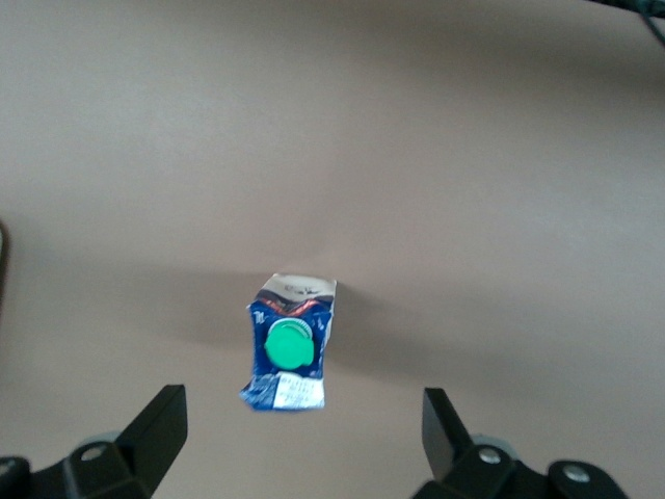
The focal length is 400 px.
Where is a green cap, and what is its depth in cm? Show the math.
Location: (289, 345)
Endpoints: (289, 318), (289, 369)
Apparent size = 369 - 318 = 51 px
True size ≈ 3.8 cm
Depth = focal length × true size / apparent size = 400 × 3.8 / 51 = 29.8 cm
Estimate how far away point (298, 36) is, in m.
0.456
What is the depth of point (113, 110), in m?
0.471
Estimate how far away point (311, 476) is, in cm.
53.2
